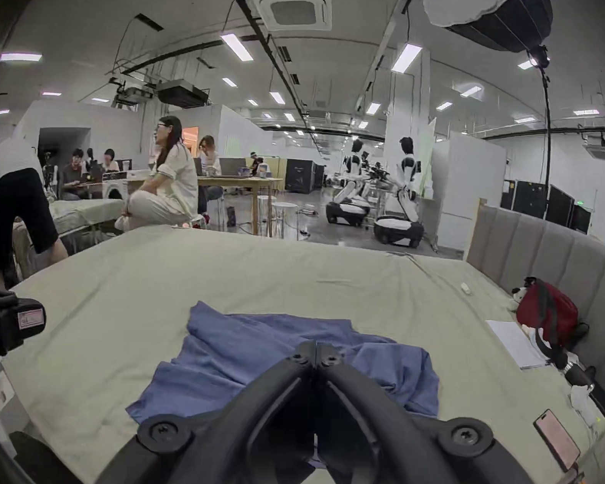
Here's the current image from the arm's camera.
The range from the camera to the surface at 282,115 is 7.53 metres.
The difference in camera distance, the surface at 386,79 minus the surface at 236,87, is -1.15 metres.
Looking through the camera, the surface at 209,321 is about 0.44 metres away.
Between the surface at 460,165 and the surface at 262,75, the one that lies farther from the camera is the surface at 262,75.
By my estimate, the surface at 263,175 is 2.26 metres from the camera.
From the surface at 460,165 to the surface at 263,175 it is 2.63 metres.
